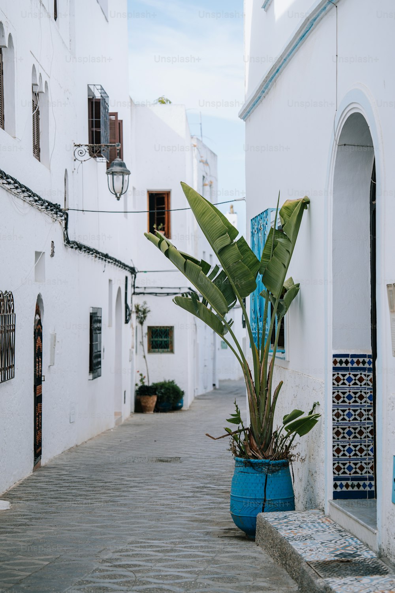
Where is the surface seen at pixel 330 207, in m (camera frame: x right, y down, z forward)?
(1.03, -0.68, 5.78)

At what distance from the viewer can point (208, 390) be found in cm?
2986

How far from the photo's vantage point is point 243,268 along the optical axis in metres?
6.20

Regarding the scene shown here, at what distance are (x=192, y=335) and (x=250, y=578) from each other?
19289 mm

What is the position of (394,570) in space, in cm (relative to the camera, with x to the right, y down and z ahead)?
(113, 157, 430)

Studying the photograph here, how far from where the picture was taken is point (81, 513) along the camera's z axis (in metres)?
7.36

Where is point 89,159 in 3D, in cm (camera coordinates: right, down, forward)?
(-203, -255, 1401)

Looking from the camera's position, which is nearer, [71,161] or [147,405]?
[71,161]

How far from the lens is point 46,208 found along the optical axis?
10.4 m

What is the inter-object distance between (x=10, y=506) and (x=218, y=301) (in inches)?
130

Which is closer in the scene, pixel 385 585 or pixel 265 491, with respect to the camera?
pixel 385 585

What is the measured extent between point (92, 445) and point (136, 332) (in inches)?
339

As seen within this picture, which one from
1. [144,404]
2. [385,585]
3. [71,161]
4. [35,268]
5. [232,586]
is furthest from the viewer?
[144,404]

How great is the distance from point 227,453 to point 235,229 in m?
6.28

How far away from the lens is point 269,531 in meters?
5.40

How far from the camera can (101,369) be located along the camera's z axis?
49.6 ft

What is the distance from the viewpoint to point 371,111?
477 centimetres

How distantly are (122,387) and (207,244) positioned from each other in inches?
474

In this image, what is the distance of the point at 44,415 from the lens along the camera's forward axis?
10.6 m

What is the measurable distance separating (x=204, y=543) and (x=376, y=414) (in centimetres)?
172

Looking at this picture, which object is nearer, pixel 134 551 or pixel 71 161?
pixel 134 551

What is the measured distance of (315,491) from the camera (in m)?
6.11

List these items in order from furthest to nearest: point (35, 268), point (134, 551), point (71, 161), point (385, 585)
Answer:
point (71, 161), point (35, 268), point (134, 551), point (385, 585)
